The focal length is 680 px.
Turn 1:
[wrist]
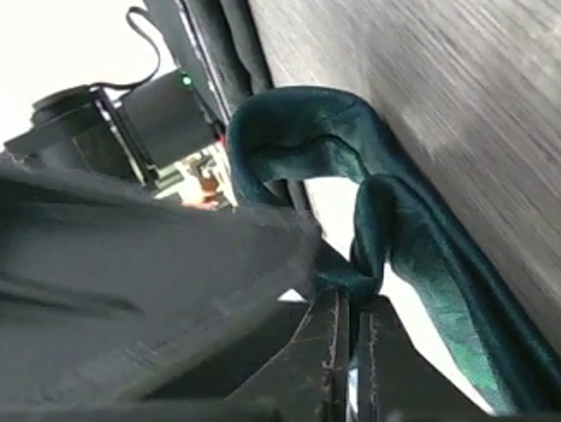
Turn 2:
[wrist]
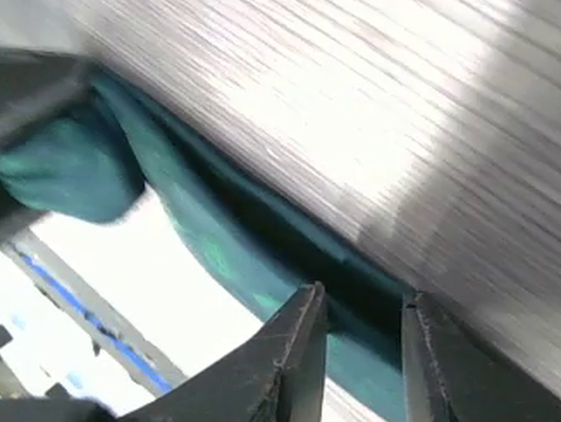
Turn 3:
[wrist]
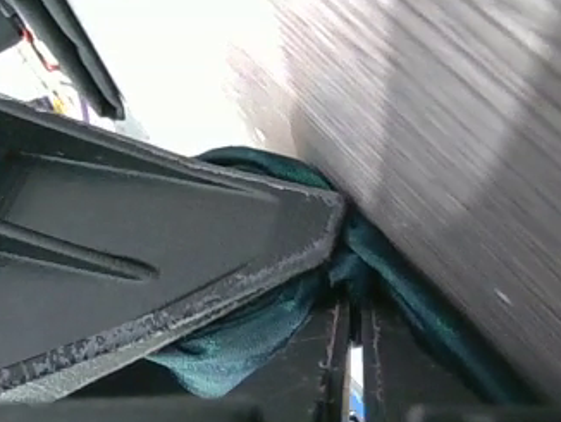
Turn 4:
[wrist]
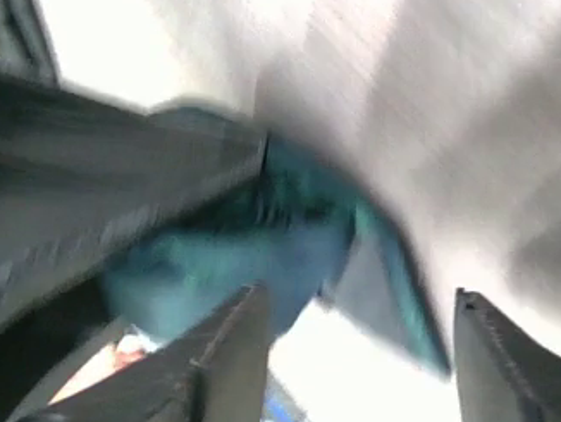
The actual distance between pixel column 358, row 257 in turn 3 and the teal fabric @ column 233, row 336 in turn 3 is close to 3.0 cm.
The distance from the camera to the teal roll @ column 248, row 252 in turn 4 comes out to 18.2 cm.
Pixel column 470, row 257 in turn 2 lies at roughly 12.6 cm from the camera.
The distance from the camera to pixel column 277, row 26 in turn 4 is 17.1 cm.
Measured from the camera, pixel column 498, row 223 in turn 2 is 11.5 cm away.
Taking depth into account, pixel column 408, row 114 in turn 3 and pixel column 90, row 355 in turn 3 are 7.2 cm apart.
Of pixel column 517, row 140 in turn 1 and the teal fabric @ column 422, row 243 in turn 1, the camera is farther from the teal fabric @ column 422, row 243 in turn 1.
